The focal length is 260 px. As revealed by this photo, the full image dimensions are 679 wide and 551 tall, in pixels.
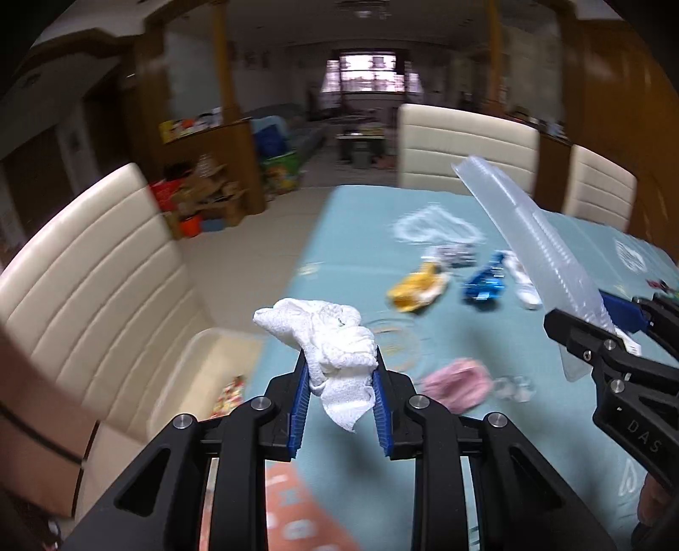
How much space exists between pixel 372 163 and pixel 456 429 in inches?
131.23

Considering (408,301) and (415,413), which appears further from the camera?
(408,301)

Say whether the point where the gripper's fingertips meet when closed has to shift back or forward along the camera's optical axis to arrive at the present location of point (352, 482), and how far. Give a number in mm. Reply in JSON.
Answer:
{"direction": "forward", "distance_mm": 34}

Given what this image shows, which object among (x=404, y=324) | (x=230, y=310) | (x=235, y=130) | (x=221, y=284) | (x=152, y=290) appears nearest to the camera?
(x=404, y=324)

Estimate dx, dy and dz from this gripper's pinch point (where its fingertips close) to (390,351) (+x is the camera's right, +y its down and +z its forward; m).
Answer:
(0.051, 0.030, 0.127)

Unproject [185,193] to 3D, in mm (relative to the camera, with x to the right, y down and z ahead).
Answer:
(-1286, -791, 1794)

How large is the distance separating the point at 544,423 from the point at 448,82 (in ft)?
17.84

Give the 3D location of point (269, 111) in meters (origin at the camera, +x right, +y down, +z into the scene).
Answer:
(-1.181, -2.949, 3.505)

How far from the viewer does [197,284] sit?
1.55 metres

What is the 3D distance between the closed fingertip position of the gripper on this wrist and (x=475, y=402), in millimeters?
154

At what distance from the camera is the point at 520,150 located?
50.3 centimetres

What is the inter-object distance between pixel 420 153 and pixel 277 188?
2134 millimetres

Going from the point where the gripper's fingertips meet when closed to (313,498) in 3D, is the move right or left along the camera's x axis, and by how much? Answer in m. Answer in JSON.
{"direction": "left", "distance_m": 0.020}

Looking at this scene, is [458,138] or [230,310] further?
[230,310]

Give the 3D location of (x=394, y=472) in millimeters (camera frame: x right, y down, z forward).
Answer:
(44, 149, 169)

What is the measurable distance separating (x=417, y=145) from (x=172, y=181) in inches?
82.80

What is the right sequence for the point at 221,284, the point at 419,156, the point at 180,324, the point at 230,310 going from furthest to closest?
the point at 221,284, the point at 230,310, the point at 419,156, the point at 180,324

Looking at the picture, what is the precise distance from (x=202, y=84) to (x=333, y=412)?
8.580 feet

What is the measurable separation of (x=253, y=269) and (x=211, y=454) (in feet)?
5.41

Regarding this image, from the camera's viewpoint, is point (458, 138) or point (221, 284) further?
point (221, 284)

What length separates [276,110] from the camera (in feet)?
12.20

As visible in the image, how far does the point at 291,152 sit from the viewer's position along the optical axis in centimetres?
235.5

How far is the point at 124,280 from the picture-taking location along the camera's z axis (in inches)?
14.22

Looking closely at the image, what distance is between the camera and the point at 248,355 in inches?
20.21

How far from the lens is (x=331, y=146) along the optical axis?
3.89m

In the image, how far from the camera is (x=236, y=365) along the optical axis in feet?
1.78

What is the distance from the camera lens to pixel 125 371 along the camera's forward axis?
1.165ft
